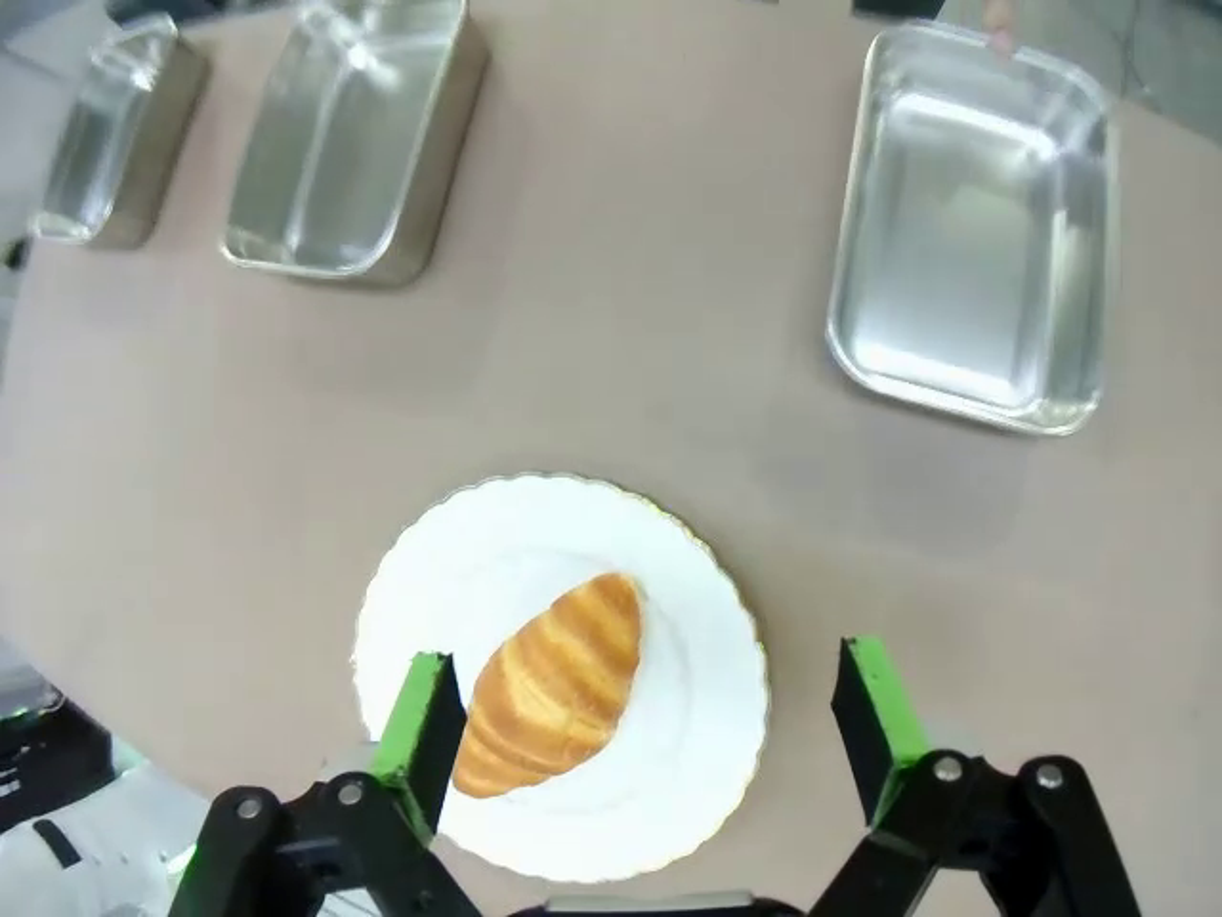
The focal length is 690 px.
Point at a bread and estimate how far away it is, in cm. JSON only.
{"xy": [552, 684], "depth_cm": 30.3}
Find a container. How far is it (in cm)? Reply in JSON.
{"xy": [974, 232], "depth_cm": 30.1}
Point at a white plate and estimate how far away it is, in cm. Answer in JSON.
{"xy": [709, 738], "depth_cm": 31.8}
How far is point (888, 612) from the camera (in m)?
0.311
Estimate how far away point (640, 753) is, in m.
0.330
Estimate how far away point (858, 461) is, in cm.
31.6
